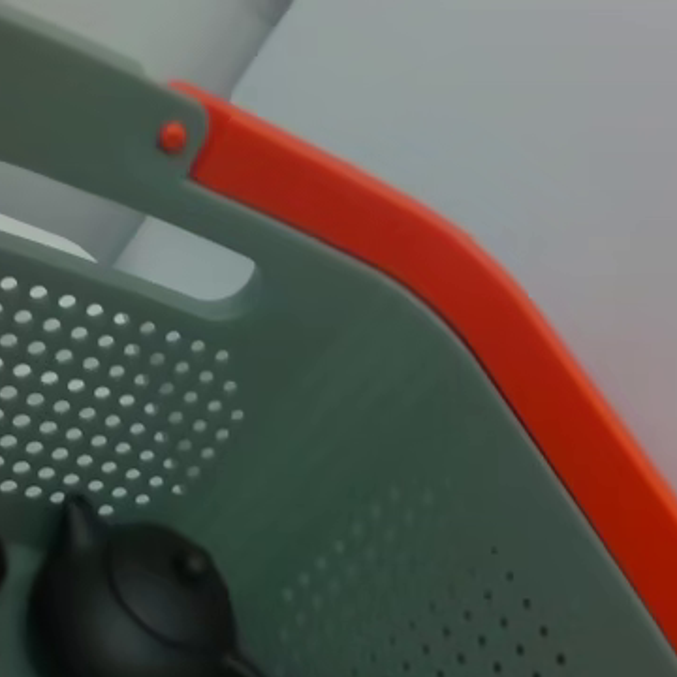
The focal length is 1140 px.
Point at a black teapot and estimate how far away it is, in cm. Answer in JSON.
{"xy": [138, 642], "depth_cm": 36.6}
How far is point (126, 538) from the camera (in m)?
0.397
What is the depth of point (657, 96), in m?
0.388
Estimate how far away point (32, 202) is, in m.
0.601
